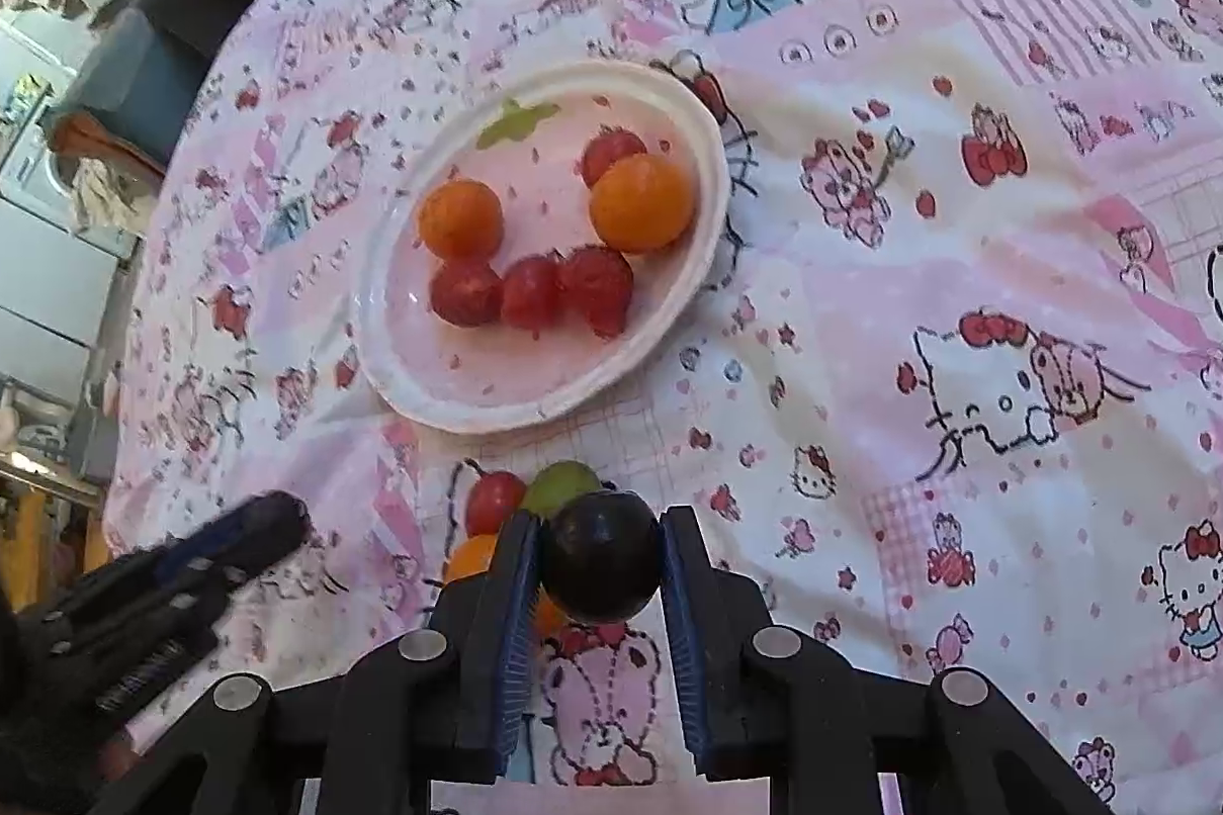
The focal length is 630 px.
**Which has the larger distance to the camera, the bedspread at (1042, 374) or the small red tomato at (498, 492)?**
Looks like the small red tomato.

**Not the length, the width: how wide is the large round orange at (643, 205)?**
Around 4.2 cm, I'd say.

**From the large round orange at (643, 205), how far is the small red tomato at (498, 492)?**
12.4 cm or so.

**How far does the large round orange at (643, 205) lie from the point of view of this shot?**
23.8 cm or so.

